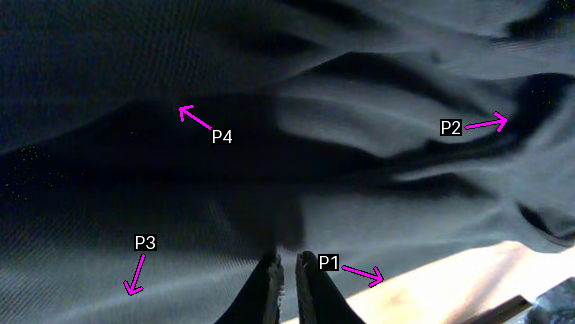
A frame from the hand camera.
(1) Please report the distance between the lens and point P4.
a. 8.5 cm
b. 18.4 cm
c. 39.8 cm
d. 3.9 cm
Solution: a
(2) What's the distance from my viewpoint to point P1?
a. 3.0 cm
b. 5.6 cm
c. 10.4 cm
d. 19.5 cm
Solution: d
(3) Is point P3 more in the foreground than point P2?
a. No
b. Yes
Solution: b
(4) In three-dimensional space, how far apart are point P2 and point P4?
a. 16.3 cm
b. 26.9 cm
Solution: a
